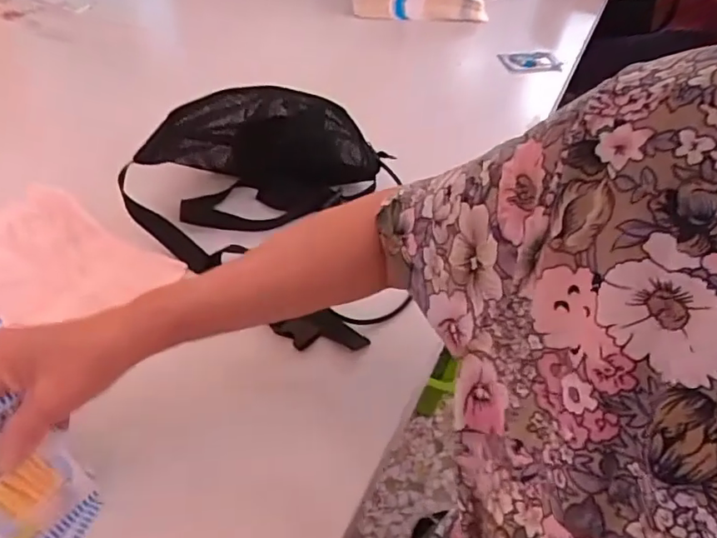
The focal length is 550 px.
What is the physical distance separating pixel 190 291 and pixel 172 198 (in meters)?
0.333

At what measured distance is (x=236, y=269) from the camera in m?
0.395

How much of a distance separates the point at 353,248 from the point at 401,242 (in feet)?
0.155

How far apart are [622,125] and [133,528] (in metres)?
0.432

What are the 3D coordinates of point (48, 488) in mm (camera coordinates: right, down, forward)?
(-211, 150, 376)

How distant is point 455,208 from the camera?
1.107 feet

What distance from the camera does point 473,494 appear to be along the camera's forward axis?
0.310 m

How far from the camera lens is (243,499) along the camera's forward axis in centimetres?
45.5

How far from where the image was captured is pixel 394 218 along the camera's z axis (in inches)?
15.29

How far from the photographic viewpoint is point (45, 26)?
41.59 inches

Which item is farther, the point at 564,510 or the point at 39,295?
the point at 39,295

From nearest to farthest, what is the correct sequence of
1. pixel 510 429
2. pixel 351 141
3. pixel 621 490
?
pixel 621 490 < pixel 510 429 < pixel 351 141

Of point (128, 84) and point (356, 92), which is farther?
point (356, 92)

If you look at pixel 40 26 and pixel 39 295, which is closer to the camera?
pixel 39 295

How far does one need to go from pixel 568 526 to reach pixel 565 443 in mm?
34

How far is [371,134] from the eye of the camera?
1457mm

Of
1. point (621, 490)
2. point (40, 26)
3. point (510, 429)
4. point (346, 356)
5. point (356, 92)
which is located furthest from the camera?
point (356, 92)

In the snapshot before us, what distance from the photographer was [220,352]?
0.496 m

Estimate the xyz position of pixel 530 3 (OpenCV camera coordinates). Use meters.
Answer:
(0.385, -0.596, 1.239)

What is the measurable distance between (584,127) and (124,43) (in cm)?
113.6

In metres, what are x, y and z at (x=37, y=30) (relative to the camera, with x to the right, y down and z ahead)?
(-0.612, -0.455, 1.053)

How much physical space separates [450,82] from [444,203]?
3.647 ft

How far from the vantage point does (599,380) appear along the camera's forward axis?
9.17 inches
